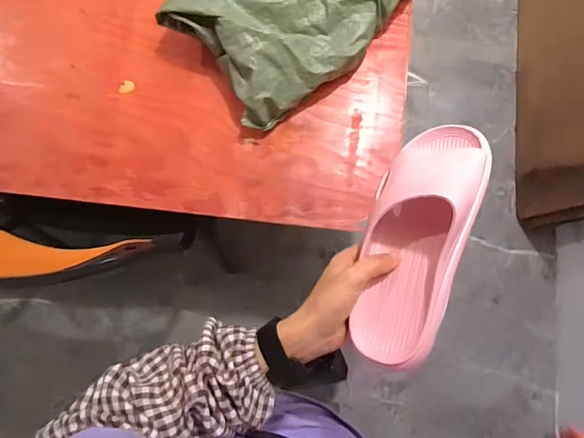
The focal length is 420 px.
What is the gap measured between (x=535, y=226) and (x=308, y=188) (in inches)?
35.66

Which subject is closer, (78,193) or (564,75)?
(78,193)

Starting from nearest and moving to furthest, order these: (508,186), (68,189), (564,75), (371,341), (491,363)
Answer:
1. (371,341)
2. (68,189)
3. (564,75)
4. (491,363)
5. (508,186)

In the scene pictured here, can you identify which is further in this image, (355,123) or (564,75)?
(564,75)

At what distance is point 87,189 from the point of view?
3.074ft

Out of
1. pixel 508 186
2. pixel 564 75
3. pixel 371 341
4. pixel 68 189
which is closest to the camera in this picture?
pixel 371 341

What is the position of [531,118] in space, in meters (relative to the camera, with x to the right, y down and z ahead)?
(0.801, -0.338, 1.334)

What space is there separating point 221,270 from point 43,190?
57.6 centimetres

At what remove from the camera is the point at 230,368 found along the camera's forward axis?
1.229 ft

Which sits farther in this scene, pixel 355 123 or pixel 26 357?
pixel 26 357

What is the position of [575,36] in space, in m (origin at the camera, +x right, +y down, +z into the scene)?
(0.818, -0.528, 1.140)

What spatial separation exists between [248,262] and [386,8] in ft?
2.735

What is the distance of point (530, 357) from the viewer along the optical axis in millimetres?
1352

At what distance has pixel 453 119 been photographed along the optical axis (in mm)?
1447

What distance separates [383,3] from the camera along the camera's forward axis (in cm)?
91.8

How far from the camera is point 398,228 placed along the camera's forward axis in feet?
1.356

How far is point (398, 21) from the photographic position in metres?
1.002

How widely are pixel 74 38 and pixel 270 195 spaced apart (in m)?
0.579

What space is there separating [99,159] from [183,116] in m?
0.205

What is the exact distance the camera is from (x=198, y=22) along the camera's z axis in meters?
0.883

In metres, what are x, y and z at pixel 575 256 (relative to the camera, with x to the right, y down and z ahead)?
(0.904, 0.119, 1.261)

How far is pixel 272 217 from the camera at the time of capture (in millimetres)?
931

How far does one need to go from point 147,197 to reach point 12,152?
0.289 m
